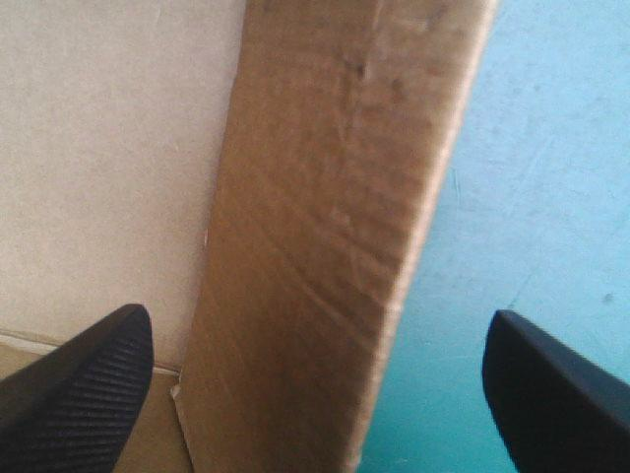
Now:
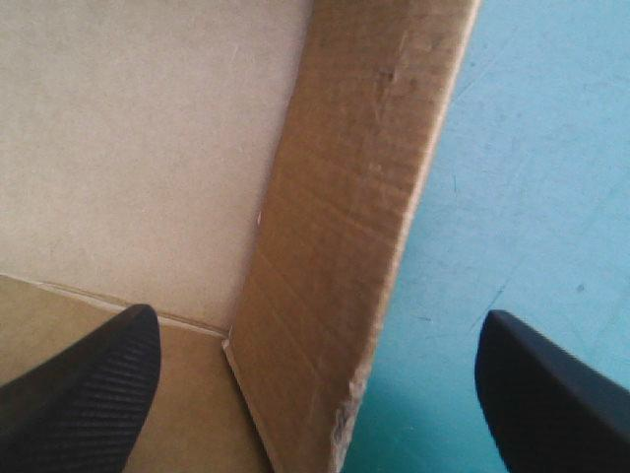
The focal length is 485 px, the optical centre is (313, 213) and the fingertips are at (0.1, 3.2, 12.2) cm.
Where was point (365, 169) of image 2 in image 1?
[327, 215]
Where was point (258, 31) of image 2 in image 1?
out of view
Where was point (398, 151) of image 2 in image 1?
[375, 198]
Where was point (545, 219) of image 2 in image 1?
[568, 217]
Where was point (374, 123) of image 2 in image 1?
[338, 145]
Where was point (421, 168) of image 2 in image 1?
[415, 235]
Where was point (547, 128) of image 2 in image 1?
[573, 104]
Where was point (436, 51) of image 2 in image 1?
[436, 33]
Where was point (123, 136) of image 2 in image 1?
[21, 136]
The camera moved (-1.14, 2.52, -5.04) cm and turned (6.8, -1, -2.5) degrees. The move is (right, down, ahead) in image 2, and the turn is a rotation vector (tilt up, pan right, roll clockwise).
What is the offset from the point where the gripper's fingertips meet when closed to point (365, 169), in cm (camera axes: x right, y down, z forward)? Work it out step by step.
Match in image 1: (327, 215)
Lens distortion: small
With the camera's turn undone = (327, 215) rotated by (-6.8, 1, 2.5) degrees = (334, 274)
Disparity in y = 274 - 169 = 105 px
Pixels from centre = 274 - 213 = 61 px
Depth = (focal length * move down - pixels from centre * move ahead) / disparity = (485 * 2.52 - 61 * (-5.04)) / 105 = (1222.2 - (-307.44)) / 105 = 1529.64 / 105 = 14.6 cm
Right of the camera = (x - centre x) * depth / focal length = (365 - 313) * 14.6 / 485 = 1.6 cm
Down from the camera = (y - centre y) * depth / focal length = (169 - 213) * 14.6 / 485 = -1.3 cm
From the fingertips = (right, down, depth) - fingertips = (1.6, -1.3, 14.6) - (0.1, 3.2, 12.2) = (1.5, -4.5, 2.4) cm
Would closing now pinch that exact spot? no
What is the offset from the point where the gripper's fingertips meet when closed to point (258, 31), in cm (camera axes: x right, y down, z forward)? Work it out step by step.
Match in image 1: out of view, so can't triangulate
Depth by eye ≈ 22.2 cm
Right of the camera = (x - centre x) * depth / focal length = (258 - 313) * 22.2 / 485 = -2.5 cm
Down from the camera = (y - centre y) * depth / focal length = (31 - 213) * 22.2 / 485 = -8.3 cm
From the fingertips = (right, down, depth) - fingertips = (-2.5, -8.3, 22.2) - (0.1, 3.2, 12.2) = (-2.6, -11.5, 10.0) cm
Would closing now pinch that exact spot? no
